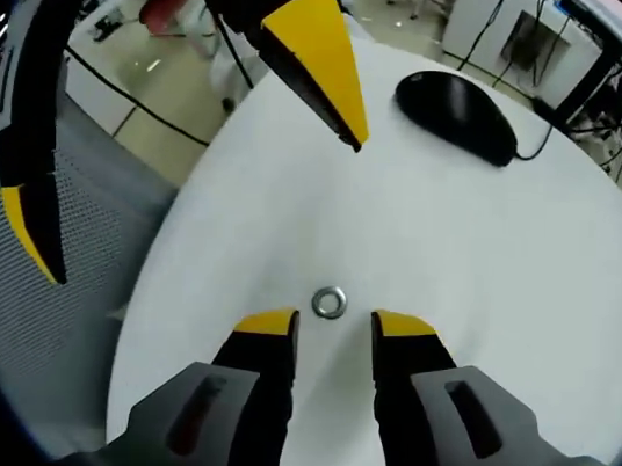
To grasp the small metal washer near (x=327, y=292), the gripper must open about 2 centimetres.
